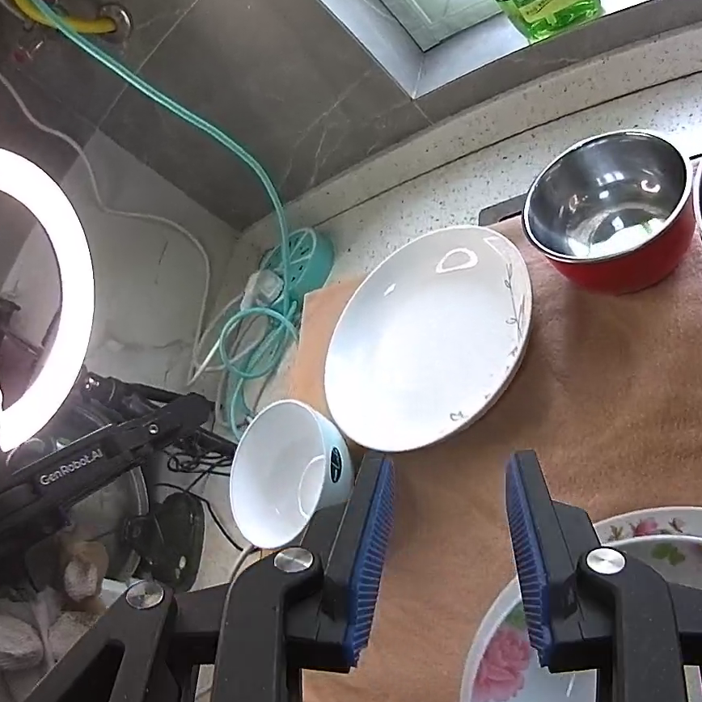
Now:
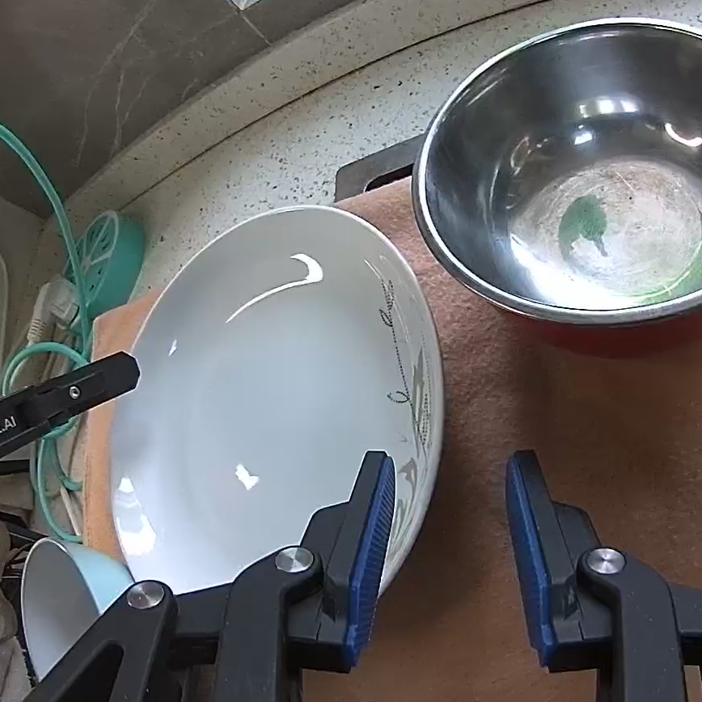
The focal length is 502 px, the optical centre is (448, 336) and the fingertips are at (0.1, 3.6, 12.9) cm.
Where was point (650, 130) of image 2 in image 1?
[635, 189]
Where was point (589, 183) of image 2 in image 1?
[608, 216]
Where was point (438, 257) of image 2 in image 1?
[539, 251]
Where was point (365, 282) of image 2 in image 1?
[498, 266]
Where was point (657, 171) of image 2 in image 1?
[639, 210]
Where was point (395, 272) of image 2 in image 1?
[514, 261]
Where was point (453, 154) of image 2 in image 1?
[542, 202]
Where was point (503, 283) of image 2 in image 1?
[560, 258]
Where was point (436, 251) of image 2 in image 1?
[537, 248]
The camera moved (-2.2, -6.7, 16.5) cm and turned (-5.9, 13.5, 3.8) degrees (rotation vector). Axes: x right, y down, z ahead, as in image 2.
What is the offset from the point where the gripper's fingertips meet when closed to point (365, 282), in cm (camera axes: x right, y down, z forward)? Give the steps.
Same point in image 1: (498, 266)
Lens distortion: small
Corrected for the turn = (498, 266) rotated by (5.9, -13.5, -3.8) degrees = (372, 212)
Parallax in y = 212 - 282 = -70 px
Pixels from centre = 212 - 336 = -124 px
Depth = (focal length * move down - pixels from centre * move ahead) / parallax = (502 * (-6.7) - (-124) * 16.5) / (-70) = (-3363.4 - (-2046)) / (-70) = -1317.4 / (-70) = 18.8 cm
Right of the camera = (x - centre x) * depth / focal length = (365 - 448) * 18.8 / 502 = -3.1 cm
Down from the camera = (y - centre y) * depth / focal length = (282 - 336) * 18.8 / 502 = -2.0 cm
Offset = (right, down, depth) - fingertips = (-3.1, -2.0, 18.8) - (0.1, 3.6, 12.9) = (-3.2, -5.6, 5.9) cm
Between the fingers? no
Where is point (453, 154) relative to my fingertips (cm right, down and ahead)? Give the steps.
Same point in image 1: (542, 202)
Lens distortion: too large to triangulate
Depth ≈ 14.7 cm
Right of the camera ≈ 0.1 cm
Down from the camera ≈ -5.6 cm
Offset = (right, down, depth) - fingertips = (0.1, -5.6, 14.7) - (0.1, 3.6, 12.9) = (0.0, -9.2, 1.8) cm
Between the fingers? no
